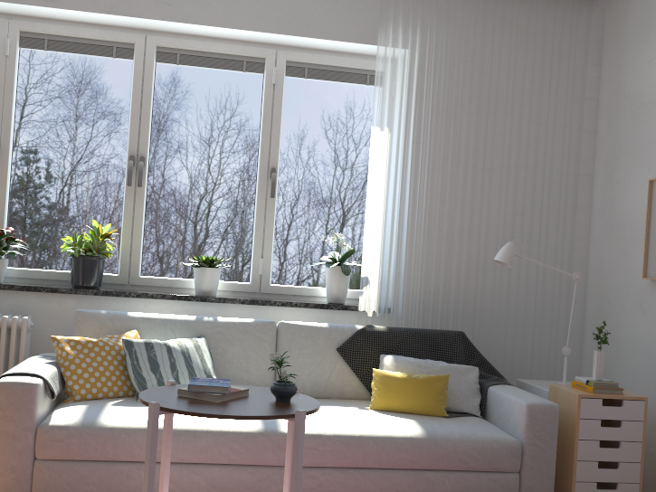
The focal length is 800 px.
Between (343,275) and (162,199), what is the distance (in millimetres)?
1150

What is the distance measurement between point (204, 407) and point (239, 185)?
241 centimetres

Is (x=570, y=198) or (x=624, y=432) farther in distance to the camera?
(x=570, y=198)

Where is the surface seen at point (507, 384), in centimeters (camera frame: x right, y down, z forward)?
(92, 72, 412)

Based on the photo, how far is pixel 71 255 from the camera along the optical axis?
4.39m

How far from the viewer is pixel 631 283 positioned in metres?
4.38

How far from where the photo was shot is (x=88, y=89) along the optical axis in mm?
4645

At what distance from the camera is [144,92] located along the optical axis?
4.66 metres

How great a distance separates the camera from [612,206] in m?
4.65

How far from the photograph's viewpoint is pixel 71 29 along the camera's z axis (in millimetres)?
4598

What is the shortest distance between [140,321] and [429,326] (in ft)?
5.37

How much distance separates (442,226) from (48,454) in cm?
249

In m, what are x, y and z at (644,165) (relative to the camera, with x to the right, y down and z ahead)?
(1.71, -0.43, 4.34)

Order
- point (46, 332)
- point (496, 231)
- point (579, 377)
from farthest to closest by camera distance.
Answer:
point (496, 231) > point (46, 332) > point (579, 377)

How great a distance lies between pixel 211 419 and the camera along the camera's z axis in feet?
11.4

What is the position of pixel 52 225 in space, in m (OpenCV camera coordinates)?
(-1.58, -0.12, 4.60)

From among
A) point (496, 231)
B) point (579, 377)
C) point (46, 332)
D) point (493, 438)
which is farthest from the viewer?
point (496, 231)

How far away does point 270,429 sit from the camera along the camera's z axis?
3431mm

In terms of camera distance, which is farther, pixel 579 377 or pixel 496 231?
pixel 496 231

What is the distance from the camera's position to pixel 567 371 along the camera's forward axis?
4.84 meters

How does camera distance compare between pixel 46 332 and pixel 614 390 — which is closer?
pixel 614 390

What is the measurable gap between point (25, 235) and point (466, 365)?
257 cm

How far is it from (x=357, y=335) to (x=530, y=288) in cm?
117
